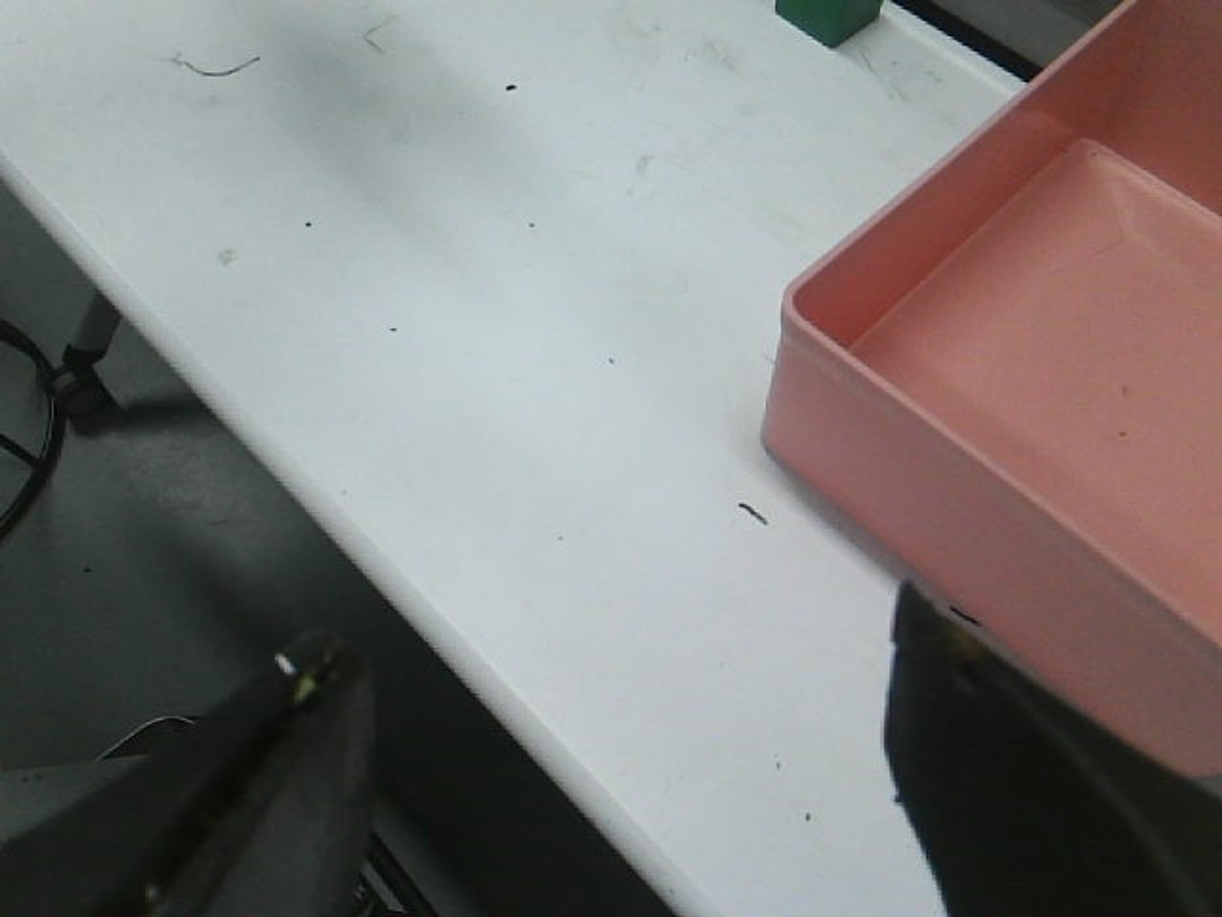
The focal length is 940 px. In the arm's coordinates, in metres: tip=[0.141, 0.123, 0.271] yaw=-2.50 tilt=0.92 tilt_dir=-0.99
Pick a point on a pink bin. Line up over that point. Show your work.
Pink bin: pixel (999, 377)
Spot straight below the gripper: (575, 915)
Offset right in the picture ≈ 0.205 m
Offset up in the picture ≈ 0.230 m
Picture right, in the arm's axes = (cos(yaw), sin(yaw)) = (cos(-2.50), sin(-2.50)) = (-0.801, -0.598)
Picture up, in the arm's axes = (-sin(yaw), cos(yaw)) = (0.598, -0.801)
Move = offset right * picture right + offset up * picture up = 0.205 * (-0.801, -0.598) + 0.230 * (0.598, -0.801) = (-0.027, -0.307) m
Goal = tip + move = (0.141, 0.123) + (-0.027, -0.307) = (0.114, -0.184) m
Distance to move = sqrt((-0.027)^2 + (-0.307)^2) = 0.308 m
Lined up already (within 0.02 m)? 0.308 >= 0.02, so no
